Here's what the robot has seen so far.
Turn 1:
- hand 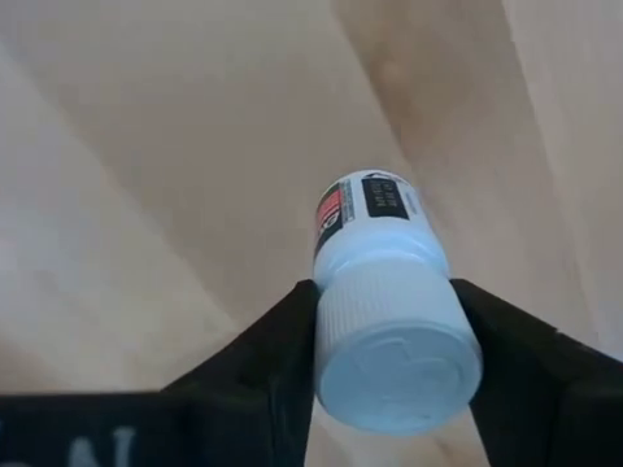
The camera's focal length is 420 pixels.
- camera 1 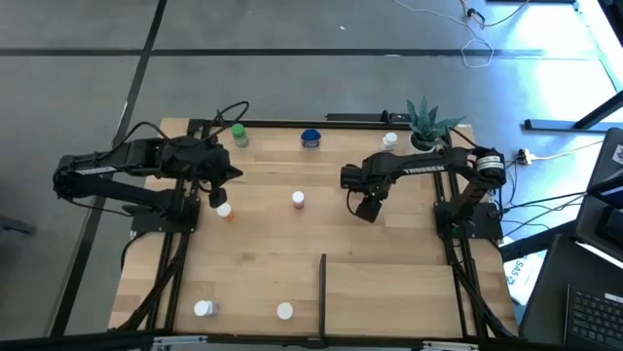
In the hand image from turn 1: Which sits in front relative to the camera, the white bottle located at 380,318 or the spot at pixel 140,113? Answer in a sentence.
Pretty sure it's the white bottle located at 380,318.
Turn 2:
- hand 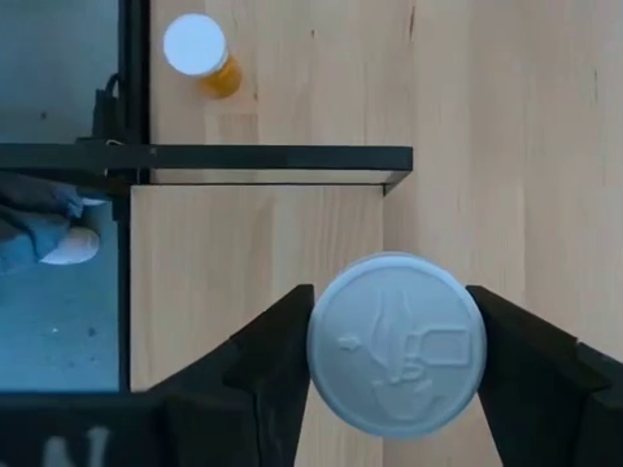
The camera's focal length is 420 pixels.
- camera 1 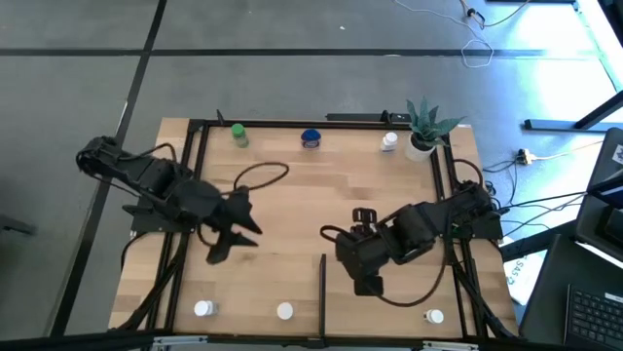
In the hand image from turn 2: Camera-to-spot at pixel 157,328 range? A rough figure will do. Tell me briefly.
Around 13 inches.
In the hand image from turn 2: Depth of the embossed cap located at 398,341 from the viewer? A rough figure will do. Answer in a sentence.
It's roughly 3 inches from the lens.
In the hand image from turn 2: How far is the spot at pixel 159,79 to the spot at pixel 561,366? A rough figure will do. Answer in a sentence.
I get 16 inches.
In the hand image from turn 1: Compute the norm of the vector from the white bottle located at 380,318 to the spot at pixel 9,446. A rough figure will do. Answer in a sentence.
I get 2 inches.
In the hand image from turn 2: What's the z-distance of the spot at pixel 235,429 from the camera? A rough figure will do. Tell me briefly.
Roughly 2 inches.
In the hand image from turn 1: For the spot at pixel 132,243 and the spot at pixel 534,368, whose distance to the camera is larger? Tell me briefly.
Looks like the spot at pixel 132,243.
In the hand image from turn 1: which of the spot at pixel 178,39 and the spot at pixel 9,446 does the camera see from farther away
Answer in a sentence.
The spot at pixel 178,39 lies farther out.
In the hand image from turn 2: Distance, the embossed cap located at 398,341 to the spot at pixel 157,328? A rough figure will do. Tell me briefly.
About 11 inches, straight-line.
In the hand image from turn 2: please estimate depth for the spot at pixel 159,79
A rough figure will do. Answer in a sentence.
It's 15 inches away.
